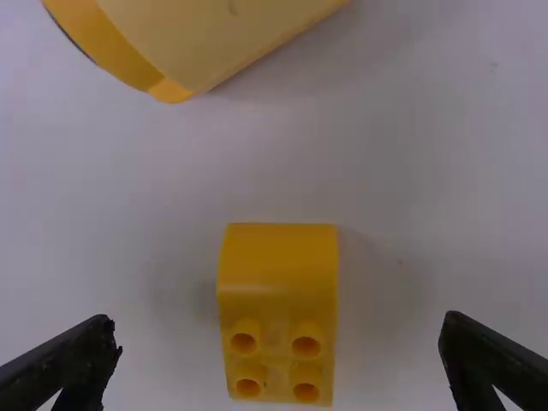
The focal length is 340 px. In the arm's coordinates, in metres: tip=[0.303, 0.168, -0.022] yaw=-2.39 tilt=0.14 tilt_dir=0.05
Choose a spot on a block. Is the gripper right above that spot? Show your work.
Block: pixel (278, 274)
Spot straight below the gripper: (277, 332)
Gap right in the picture ≈ 0.001 m
Gap up in the picture ≈ 0.022 m
Picture right, in the arm's axes = (cos(yaw), sin(yaw)) = (cos(-2.39), sin(-2.39)) = (-0.731, -0.683)
Picture up, in the arm's axes = (-sin(yaw), cos(yaw)) = (0.683, -0.731)
Move = gap right * picture right + gap up * picture up = 0.001 * (-0.731, -0.683) + 0.022 * (0.683, -0.731) = (0.014, -0.017) m
Goal = tip + move = (0.303, 0.168) + (0.014, -0.017) = (0.317, 0.151) m
Distance to move = sqrt(0.014^2 + (-0.017)^2) = 0.022 m
Lined up (within 0.02 m)? 0.022 >= 0.02, so no
